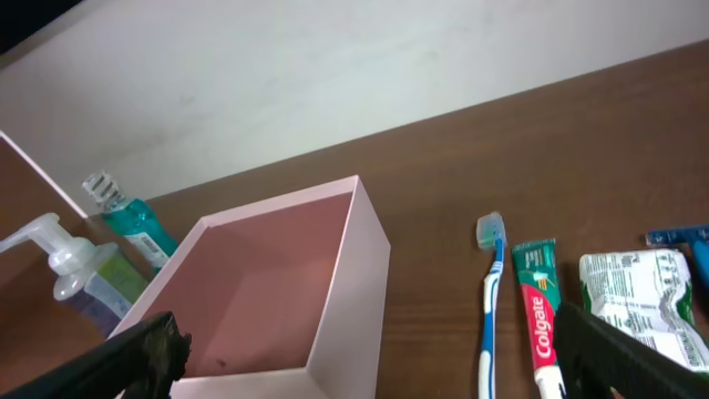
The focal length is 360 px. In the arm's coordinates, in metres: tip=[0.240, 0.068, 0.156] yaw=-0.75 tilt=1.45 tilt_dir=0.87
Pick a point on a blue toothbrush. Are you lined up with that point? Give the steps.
Blue toothbrush: pixel (491, 226)
Where the gripper would land if lowered straight down: below the picture
Error right in the picture ≈ 0.074 m
Error up in the picture ≈ 0.203 m
Picture right, in the arm's axes = (cos(yaw), sin(yaw)) = (cos(-0.75), sin(-0.75)) = (0.732, -0.682)
Picture up, in the arm's axes = (-sin(yaw), cos(yaw)) = (0.682, 0.732)
Move = error right × picture right + error up × picture up = 0.074 × (0.732, -0.682) + 0.203 × (0.682, 0.732) = (0.193, 0.098) m
Target = tip + move = (0.240, 0.068) + (0.193, 0.098) = (0.433, 0.166) m
Length of the move = √(0.193² + 0.098²) = 0.216 m
Lined up (within 0.02 m)? 0.216 ≥ 0.02, so no
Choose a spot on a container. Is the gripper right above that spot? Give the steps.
Container: pixel (269, 284)
Where the gripper would land if lowered straight down: below the picture
Error right in the picture ≈ -0.171 m
Error up in the picture ≈ 0.234 m
Picture right, in the arm's axes = (cos(yaw), sin(yaw)) = (cos(-0.75), sin(-0.75)) = (0.732, -0.682)
Picture up, in the arm's axes = (-sin(yaw), cos(yaw)) = (0.682, 0.732)
Move = error right × picture right + error up × picture up = -0.171 × (0.732, -0.682) + 0.234 × (0.682, 0.732) = (0.034, 0.288) m
Target = tip + move = (0.240, 0.068) + (0.034, 0.288) = (0.274, 0.356) m
Length of the move = √(0.034² + 0.288²) = 0.290 m
Lined up (within 0.02 m)? 0.290 ≥ 0.02, so no
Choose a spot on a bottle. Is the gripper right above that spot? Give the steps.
Bottle: pixel (126, 212)
Where the gripper would land if lowered straight down: below the picture
Error right in the picture ≈ -0.303 m
Error up in the picture ≈ 0.281 m
Picture right, in the arm's axes = (cos(yaw), sin(yaw)) = (cos(-0.75), sin(-0.75)) = (0.732, -0.682)
Picture up, in the arm's axes = (-sin(yaw), cos(yaw)) = (0.682, 0.732)
Move = error right × picture right + error up × picture up = -0.303 × (0.732, -0.682) + 0.281 × (0.682, 0.732) = (-0.030, 0.412) m
Target = tip + move = (0.240, 0.068) + (-0.030, 0.412) = (0.210, 0.480) m
Length of the move = √((-0.030)² + 0.412²) = 0.413 m
Lined up (within 0.02 m)? 0.413 ≥ 0.02, so no
